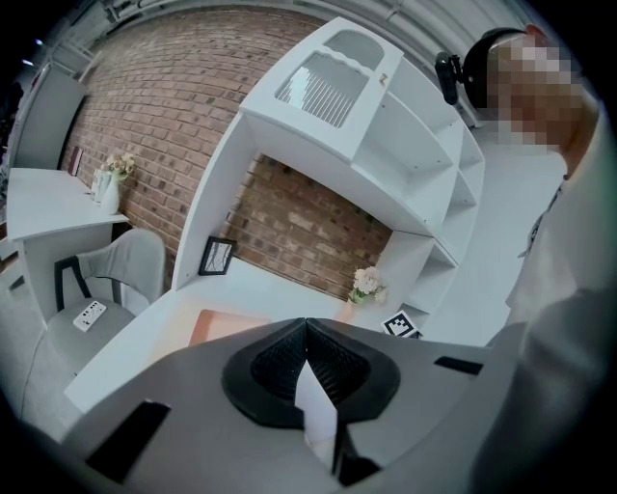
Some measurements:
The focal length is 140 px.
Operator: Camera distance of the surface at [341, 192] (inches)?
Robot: 21.2in
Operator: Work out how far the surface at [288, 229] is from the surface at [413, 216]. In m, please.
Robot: 0.484m
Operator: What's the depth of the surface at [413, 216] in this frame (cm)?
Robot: 38.4cm
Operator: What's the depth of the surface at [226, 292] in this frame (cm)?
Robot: 46.4cm
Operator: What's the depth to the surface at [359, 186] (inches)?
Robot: 16.0in
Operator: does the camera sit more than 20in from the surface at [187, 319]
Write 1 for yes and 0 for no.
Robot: 0
